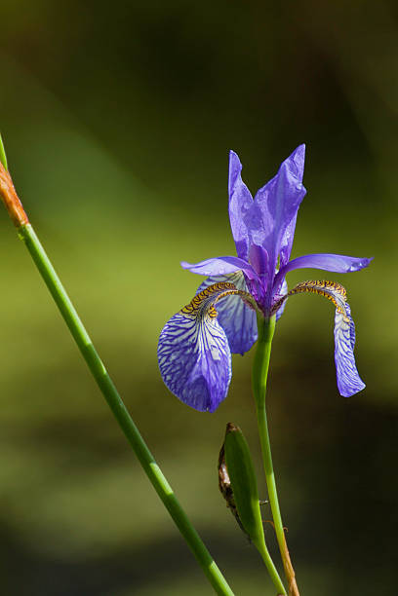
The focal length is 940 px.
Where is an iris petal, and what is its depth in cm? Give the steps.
Location: (279, 208)
Endpoints: (270, 274), (299, 145)
Apparent span = √((299 - 270)² + (274 - 145)²) = 132 px
Physical span ≈ 4.5 cm
Depth = focal length · physical span / apparent span = 940 · 4.5 / 132 = 32.0 cm
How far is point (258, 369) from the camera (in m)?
0.300
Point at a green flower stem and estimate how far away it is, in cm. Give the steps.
Location: (123, 411)
Endpoints: (20, 227), (228, 595)
Apparent span = √((228 - 20)² + (595 - 227)²) = 423 px
Physical span ≈ 12.2 cm
Depth = focal length · physical span / apparent span = 940 · 12.2 / 423 = 27.1 cm
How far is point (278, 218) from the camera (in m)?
0.319
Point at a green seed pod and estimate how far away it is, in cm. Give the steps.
Location: (243, 485)
Endpoints: (230, 423), (258, 549)
Apparent span = √((258 - 230)² + (549 - 423)²) = 129 px
Physical span ≈ 4.1 cm
Depth = focal length · physical span / apparent span = 940 · 4.1 / 129 = 29.9 cm
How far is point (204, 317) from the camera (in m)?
0.328
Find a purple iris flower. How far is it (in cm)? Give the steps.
Location: (252, 291)
Endpoints: (191, 406), (304, 145)
Apparent span = √((304 - 191)² + (406 - 145)²) = 284 px
Physical span ≈ 9.8 cm
Depth = focal length · physical span / apparent span = 940 · 9.8 / 284 = 32.4 cm
